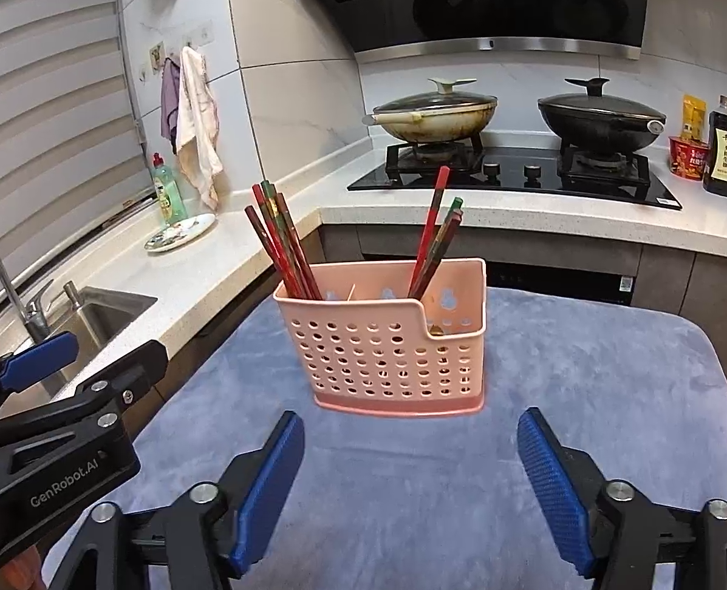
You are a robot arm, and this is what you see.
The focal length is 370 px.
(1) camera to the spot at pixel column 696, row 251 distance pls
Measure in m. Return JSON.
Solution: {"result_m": 0.498}
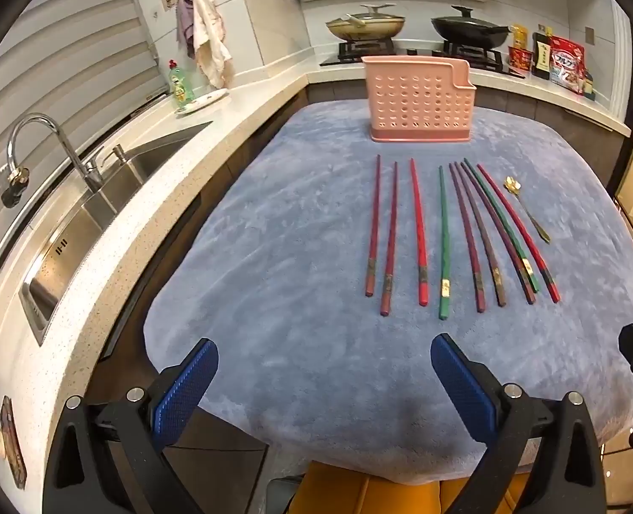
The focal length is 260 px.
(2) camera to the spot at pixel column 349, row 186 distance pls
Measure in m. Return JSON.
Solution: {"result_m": 0.339}
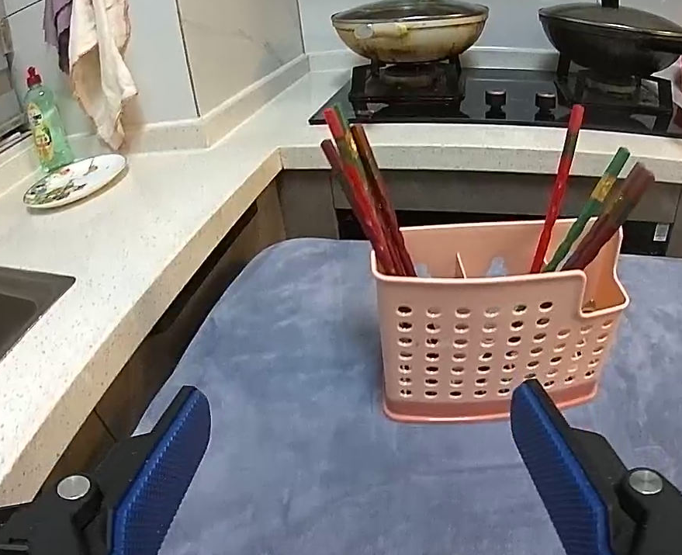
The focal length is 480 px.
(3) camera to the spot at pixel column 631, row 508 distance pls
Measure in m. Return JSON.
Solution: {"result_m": 0.066}
